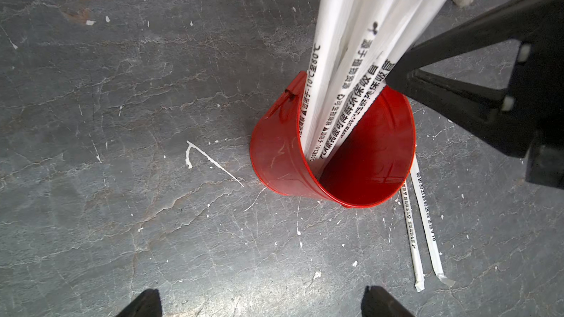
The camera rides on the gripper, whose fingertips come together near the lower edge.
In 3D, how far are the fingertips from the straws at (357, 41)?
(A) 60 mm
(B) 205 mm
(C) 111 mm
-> C
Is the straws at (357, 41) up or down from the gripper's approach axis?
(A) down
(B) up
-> B
